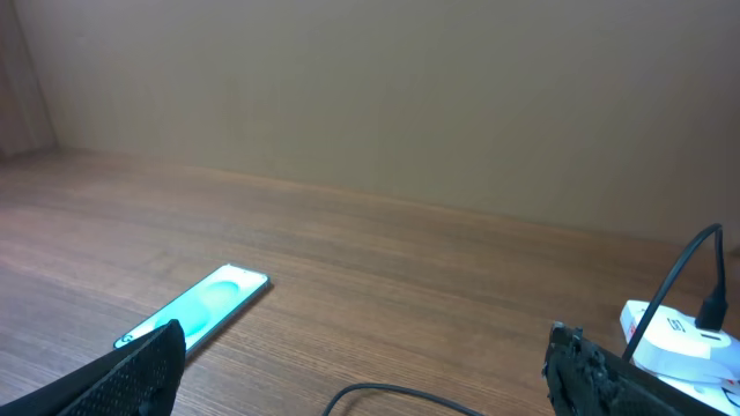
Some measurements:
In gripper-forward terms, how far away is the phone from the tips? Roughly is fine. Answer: 221 mm
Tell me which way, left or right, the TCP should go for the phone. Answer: left
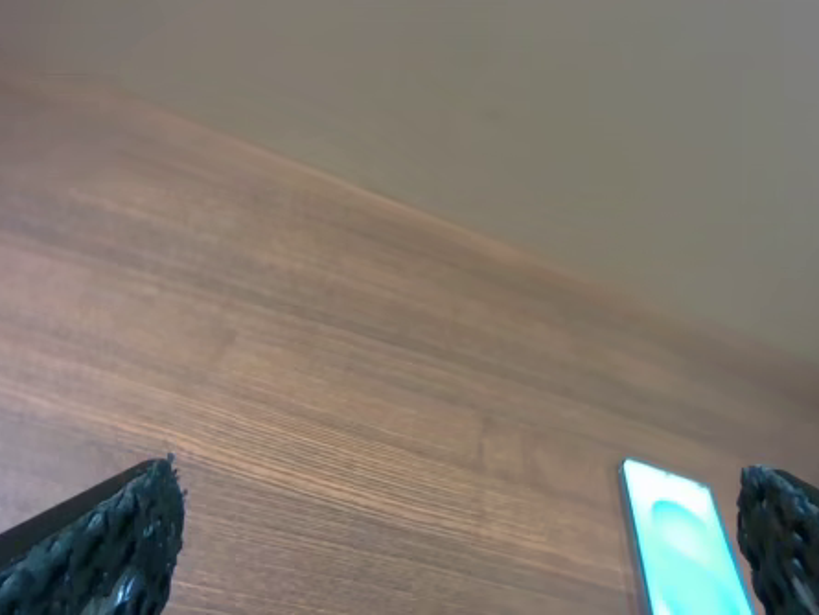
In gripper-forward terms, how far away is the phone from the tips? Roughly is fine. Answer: 168 mm
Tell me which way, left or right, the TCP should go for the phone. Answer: right
